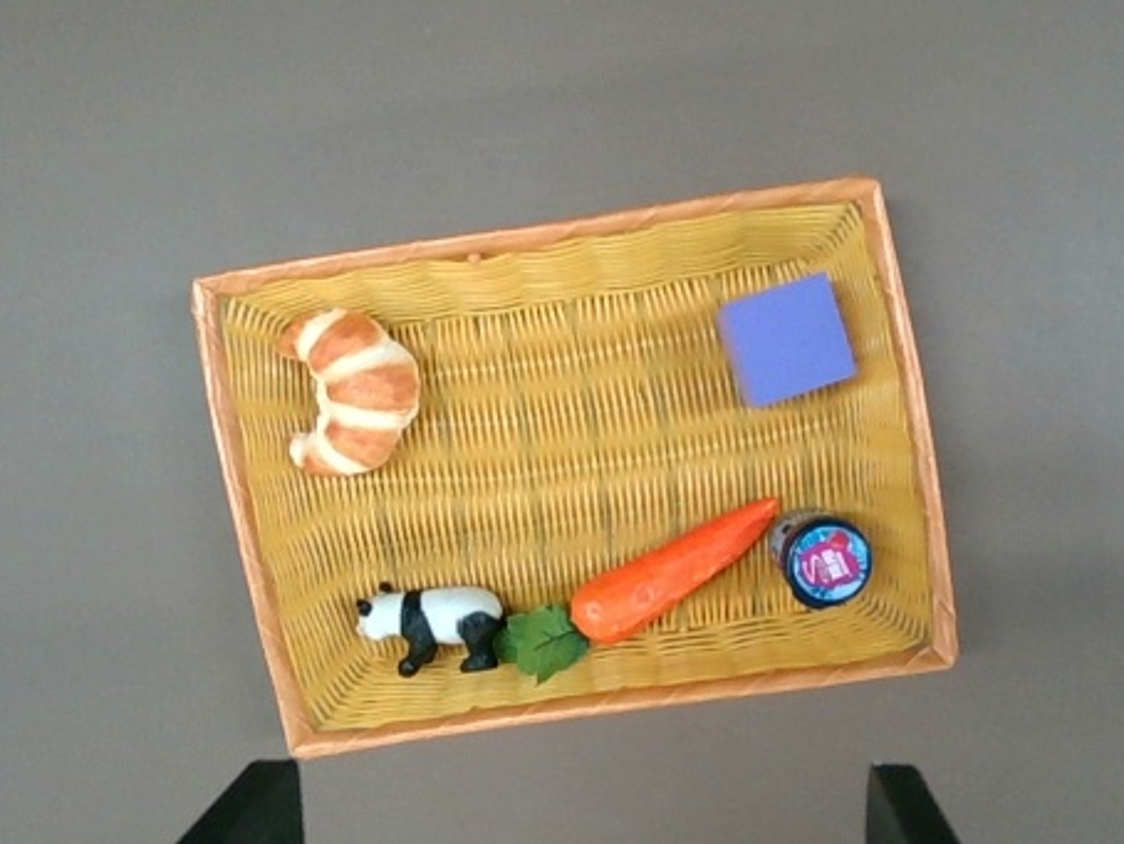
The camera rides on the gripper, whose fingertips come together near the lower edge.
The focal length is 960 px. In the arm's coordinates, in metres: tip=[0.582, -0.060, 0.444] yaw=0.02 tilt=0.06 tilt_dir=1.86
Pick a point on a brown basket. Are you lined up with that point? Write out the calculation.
Brown basket: pixel (583, 429)
Where the gripper would land: (640, 534)
Offset right in the image ≈ -0.035 m
Offset up in the image ≈ 0.067 m
Image right, in the arm's axes = (cos(yaw), sin(yaw)) = (cos(0.02), sin(0.02)) = (1.000, 0.020)
Image up, in the arm's axes = (-sin(yaw), cos(yaw)) = (-0.020, 1.000)
Move = offset right * image right + offset up * image up = -0.035 * (1.000, 0.020) + 0.067 * (-0.020, 1.000) = (-0.036, 0.066) m
Goal = tip + move = (0.582, -0.060) + (-0.036, 0.066) = (0.546, 0.006) m
Length of the move = sqrt((-0.036)^2 + 0.066^2) = 0.075 m
Lined up (within 0.02 m)? 0.075 >= 0.02, so no
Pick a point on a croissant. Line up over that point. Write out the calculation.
Croissant: pixel (370, 384)
Where the gripper would land: (640, 534)
Offset right in the image ≈ -0.153 m
Offset up in the image ≈ 0.096 m
Image right, in the arm's axes = (cos(yaw), sin(yaw)) = (cos(0.02), sin(0.02)) = (1.000, 0.020)
Image up, in the arm's axes = (-sin(yaw), cos(yaw)) = (-0.020, 1.000)
Move = offset right * image right + offset up * image up = -0.153 * (1.000, 0.020) + 0.096 * (-0.020, 1.000) = (-0.155, 0.093) m
Goal = tip + move = (0.582, -0.060) + (-0.155, 0.093) = (0.427, 0.033) m
Length of the move = sqrt((-0.155)^2 + 0.093^2) = 0.181 m
Already lined up (within 0.02 m)? 0.181 >= 0.02, so no
